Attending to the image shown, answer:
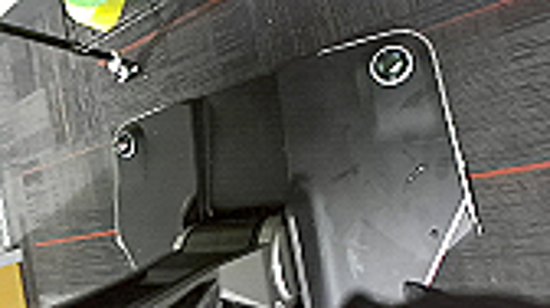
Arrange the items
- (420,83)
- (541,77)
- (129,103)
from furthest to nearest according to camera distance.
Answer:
(129,103) → (541,77) → (420,83)

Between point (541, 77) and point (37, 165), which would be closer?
point (541, 77)

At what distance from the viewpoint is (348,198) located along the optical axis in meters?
0.415

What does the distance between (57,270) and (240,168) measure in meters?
1.145

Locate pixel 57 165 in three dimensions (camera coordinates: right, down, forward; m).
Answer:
(-0.859, 0.036, 1.163)

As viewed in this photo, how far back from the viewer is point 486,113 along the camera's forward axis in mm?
578

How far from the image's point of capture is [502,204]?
57.3cm

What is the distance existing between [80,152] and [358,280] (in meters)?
1.119

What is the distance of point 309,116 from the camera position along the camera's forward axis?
451 millimetres

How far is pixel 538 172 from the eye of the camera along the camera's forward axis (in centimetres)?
54.7

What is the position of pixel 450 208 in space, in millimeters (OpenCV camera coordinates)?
(231, 65, 359)

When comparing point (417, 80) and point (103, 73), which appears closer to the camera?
point (417, 80)

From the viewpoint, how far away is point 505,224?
57.2 centimetres

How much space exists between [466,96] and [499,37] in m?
0.124

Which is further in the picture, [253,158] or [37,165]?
[37,165]

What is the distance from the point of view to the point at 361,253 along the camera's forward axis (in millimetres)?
403

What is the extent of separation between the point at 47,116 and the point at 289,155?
1.201 metres

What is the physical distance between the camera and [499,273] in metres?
0.579

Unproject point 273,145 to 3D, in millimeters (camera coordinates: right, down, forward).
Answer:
(11, -19, 510)

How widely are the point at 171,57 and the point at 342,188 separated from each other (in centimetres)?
72.9

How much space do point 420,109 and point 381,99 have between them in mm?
53

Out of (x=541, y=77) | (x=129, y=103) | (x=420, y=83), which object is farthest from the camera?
(x=129, y=103)

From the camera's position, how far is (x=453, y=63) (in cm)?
59.8
